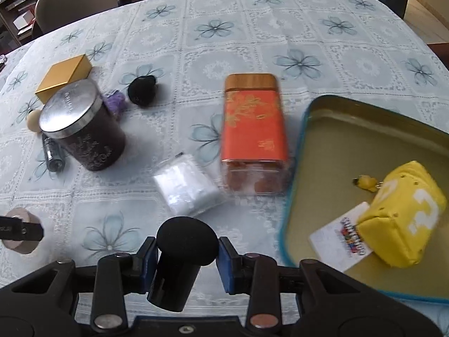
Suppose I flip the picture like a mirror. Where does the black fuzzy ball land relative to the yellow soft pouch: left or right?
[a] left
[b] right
[b]
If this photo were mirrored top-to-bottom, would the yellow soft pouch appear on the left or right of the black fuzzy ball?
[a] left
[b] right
[b]
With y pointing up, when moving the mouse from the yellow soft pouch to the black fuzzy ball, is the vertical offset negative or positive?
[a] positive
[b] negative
[a]
